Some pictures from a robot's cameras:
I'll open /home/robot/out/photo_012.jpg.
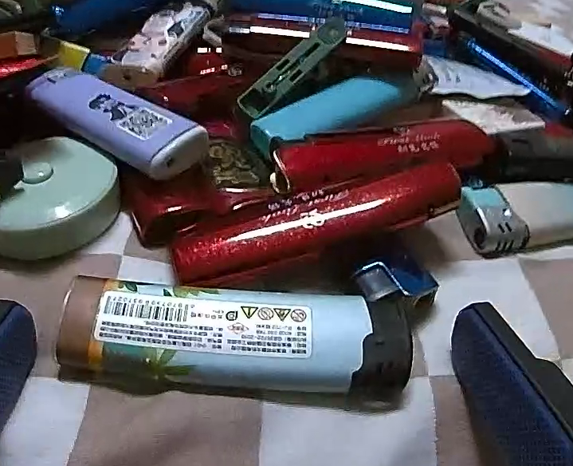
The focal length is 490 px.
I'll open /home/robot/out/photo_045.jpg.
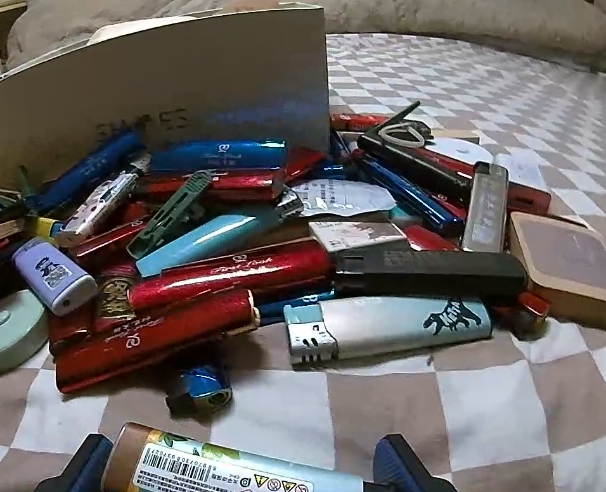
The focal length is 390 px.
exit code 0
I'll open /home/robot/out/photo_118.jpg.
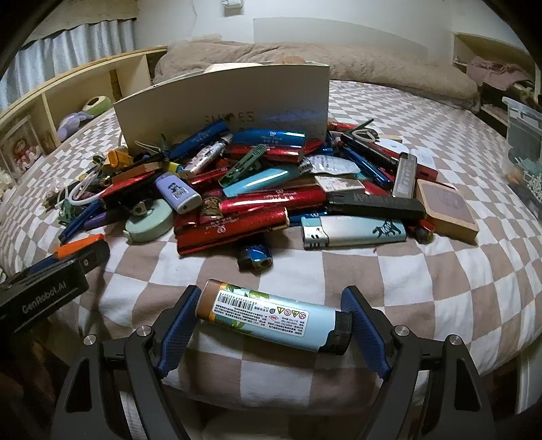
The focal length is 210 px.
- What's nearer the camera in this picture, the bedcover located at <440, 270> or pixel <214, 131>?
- the bedcover located at <440, 270>
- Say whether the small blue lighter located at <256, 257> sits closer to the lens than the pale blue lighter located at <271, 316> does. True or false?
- false
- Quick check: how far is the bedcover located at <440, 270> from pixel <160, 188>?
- 253 mm
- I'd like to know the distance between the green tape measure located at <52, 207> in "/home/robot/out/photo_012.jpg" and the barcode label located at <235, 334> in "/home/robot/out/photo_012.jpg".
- 61 mm
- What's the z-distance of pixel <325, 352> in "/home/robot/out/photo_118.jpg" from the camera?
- 87 mm
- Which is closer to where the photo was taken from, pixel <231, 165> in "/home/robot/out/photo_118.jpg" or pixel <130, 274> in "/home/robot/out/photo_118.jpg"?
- pixel <130, 274> in "/home/robot/out/photo_118.jpg"
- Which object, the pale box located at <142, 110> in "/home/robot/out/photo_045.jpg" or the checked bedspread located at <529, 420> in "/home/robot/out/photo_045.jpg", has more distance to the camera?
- the pale box
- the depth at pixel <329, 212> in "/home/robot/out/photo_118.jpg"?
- 153 mm
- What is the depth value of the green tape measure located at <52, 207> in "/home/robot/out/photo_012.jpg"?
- 122 mm
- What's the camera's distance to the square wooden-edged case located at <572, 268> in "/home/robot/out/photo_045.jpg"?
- 159 mm
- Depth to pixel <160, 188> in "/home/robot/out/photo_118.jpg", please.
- 181 mm
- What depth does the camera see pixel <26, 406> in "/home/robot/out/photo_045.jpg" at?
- 115 mm
